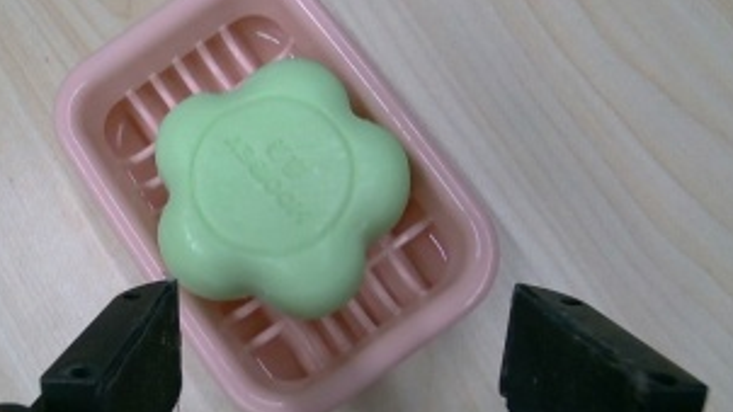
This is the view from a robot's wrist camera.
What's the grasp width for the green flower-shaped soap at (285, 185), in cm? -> I'd say 5.9 cm.
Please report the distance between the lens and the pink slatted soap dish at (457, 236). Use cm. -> It's about 14.2 cm away.
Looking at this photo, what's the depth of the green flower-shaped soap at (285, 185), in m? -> Roughly 0.125 m from the viewpoint.
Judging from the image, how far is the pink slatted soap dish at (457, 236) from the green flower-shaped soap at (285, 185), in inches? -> Approximately 2.0 in.
